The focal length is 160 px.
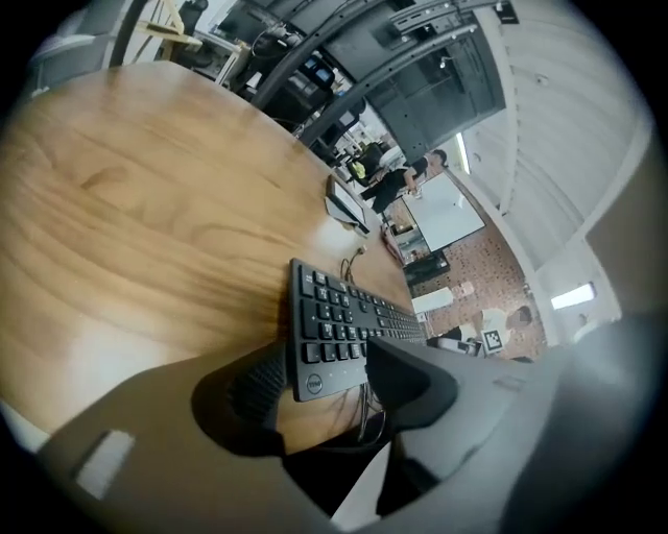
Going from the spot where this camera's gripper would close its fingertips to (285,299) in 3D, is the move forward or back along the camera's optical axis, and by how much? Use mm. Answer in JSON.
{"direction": "forward", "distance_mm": 43}

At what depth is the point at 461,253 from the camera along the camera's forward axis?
2.74 meters

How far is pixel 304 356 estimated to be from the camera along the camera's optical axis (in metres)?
0.11

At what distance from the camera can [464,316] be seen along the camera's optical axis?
2.46 m

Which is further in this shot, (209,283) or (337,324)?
(337,324)

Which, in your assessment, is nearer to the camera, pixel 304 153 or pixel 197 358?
pixel 197 358

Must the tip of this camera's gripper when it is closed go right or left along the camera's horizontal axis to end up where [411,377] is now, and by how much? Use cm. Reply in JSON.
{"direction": "right", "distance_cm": 2.7}

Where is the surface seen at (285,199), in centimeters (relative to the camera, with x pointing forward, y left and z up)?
(22.2, 6.6, 10.0)

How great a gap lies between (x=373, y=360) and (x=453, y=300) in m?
3.67

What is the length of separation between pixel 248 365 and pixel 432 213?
109.49 inches

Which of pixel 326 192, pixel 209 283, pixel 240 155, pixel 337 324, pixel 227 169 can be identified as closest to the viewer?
pixel 209 283

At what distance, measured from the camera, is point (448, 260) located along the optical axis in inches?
114.34

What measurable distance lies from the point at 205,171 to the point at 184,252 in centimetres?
10.6

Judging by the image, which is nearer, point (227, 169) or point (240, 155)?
point (227, 169)

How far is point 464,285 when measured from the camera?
242.9 centimetres

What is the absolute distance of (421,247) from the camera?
10.074 ft

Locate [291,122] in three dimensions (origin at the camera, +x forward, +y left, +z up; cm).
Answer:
(53.0, 16.1, 62.4)

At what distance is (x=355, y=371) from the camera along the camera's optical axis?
0.409 ft

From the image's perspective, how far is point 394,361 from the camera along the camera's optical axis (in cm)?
6.6

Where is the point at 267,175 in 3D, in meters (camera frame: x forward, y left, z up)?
(0.213, 0.094, 0.139)

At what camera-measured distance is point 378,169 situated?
2.52m

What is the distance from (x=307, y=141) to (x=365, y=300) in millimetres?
550

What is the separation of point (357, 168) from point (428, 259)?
2257mm

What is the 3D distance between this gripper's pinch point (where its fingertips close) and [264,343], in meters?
0.06

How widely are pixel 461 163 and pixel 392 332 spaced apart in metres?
4.73

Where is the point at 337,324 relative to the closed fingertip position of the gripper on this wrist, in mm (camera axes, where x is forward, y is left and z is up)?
(25, 0, 0)

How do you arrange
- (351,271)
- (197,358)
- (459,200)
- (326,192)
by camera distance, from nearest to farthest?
(197,358) < (351,271) < (326,192) < (459,200)
